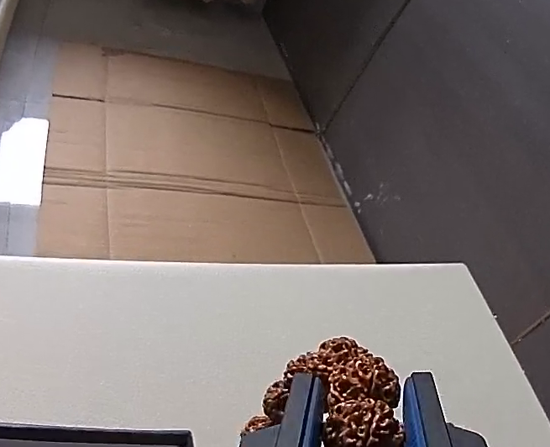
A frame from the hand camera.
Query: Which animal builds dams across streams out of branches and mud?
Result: The beaver
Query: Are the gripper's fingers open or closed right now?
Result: The gripper is open, with a gap between its two fingers.
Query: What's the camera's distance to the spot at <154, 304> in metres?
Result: 0.298 m
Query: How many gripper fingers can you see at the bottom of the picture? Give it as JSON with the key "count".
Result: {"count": 2}
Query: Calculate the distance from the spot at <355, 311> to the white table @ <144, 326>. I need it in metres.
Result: 0.150 m
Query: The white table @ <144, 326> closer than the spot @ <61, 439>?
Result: No
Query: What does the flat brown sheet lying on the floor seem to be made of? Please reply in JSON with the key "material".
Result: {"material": "cardboard"}
